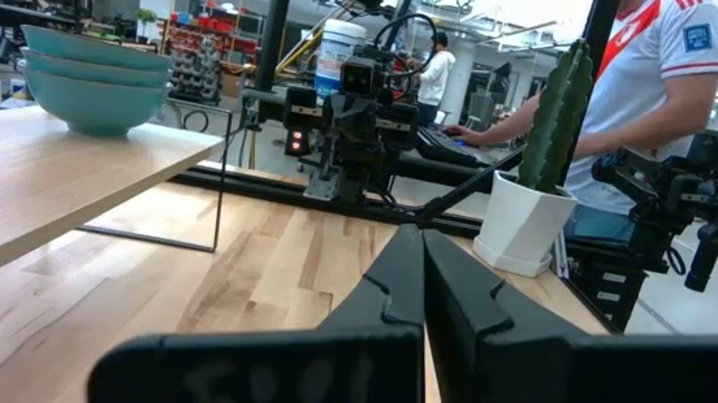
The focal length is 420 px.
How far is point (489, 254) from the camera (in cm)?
80.2
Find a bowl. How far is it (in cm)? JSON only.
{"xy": [102, 108], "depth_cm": 38.7}
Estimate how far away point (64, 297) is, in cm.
40.6
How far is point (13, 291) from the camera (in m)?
0.398
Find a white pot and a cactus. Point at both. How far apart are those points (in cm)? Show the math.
White pot: at (527, 216), depth ≈ 73.2 cm
Cactus: at (563, 99), depth ≈ 66.9 cm
Difference in the image plane ≈ 19.7 cm
Depth difference = 73.2 − 66.9 = 6.3 cm
Straight-line distance = √(difference in the image plane² + depth difference²) = √(19.7² + 6.3²) = 20.7 cm
